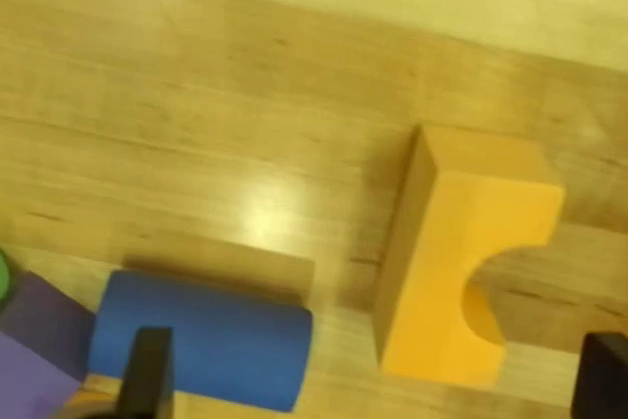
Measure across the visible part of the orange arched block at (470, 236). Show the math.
Real size ≈ 8.2 cm
Endpoints: (431, 380), (498, 135)
Apparent size = √((498 − 431)² + (380 − 135)²) = 254 px
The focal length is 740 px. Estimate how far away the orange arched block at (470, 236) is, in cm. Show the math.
Distance = focal length × real size ÷ apparent size = 740 × 8.2 ÷ 254 = 23.9 cm
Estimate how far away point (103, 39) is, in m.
0.236
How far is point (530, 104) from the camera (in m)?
0.237
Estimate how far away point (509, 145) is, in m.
0.234
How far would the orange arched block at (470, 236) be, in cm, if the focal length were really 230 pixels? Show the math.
Distance = focal length × real size ÷ apparent size = 230 × 8.2 ÷ 254 = 7.4 cm
